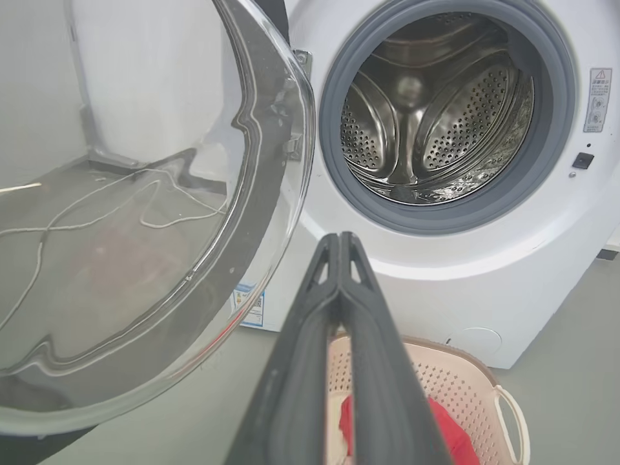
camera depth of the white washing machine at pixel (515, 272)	19.6in
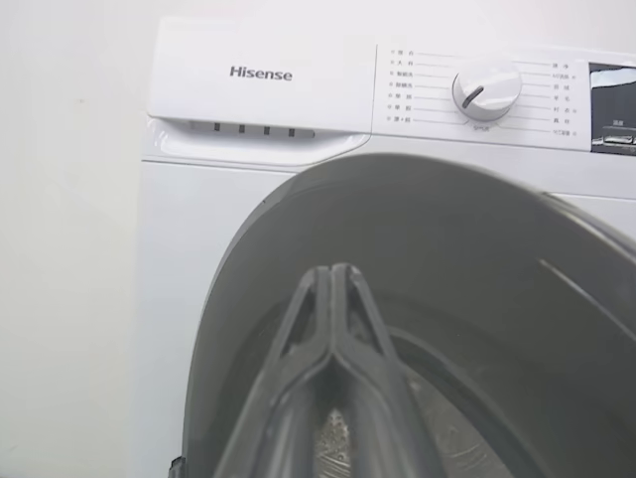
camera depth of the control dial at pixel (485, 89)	16.1in
